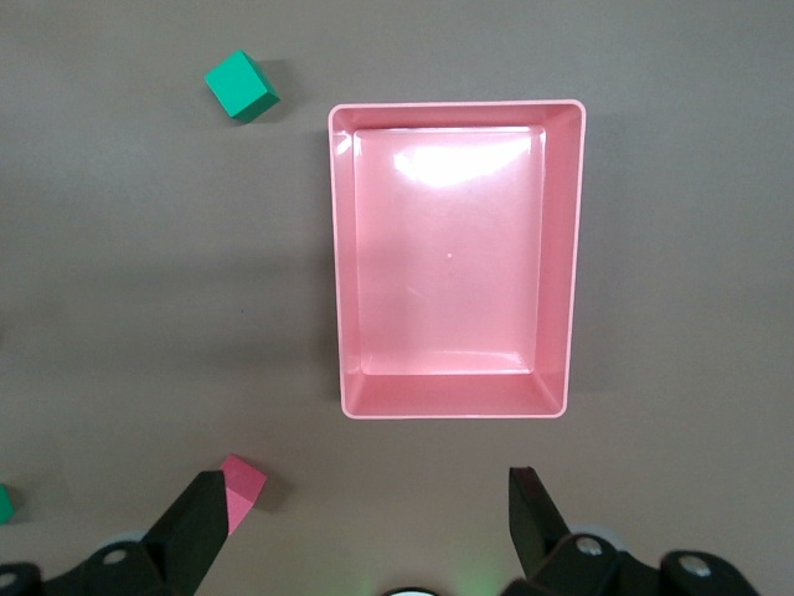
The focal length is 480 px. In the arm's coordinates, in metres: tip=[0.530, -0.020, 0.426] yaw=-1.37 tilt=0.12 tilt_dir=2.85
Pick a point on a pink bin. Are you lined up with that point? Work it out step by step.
Pink bin: pixel (563, 248)
Going straight down, the gripper lands at: (407, 271)
Gap right in the image ≈ 0.165 m
Gap up in the image ≈ 0.034 m
Image right, in the arm's axes = (cos(yaw), sin(yaw)) = (cos(-1.37), sin(-1.37)) = (0.199, -0.980)
Image up, in the arm's axes = (-sin(yaw), cos(yaw)) = (0.980, 0.199)
Move = gap right · image right + gap up · image up = 0.165 · (0.199, -0.980) + 0.034 · (0.980, 0.199) = (0.066, -0.155) m
Target = tip + move = (0.530, -0.020) + (0.066, -0.155) = (0.596, -0.175) m
Distance to move = √(0.066² + (-0.155)²) = 0.168 m
Lined up (within 0.02 m)? 0.168 ≥ 0.02, so no
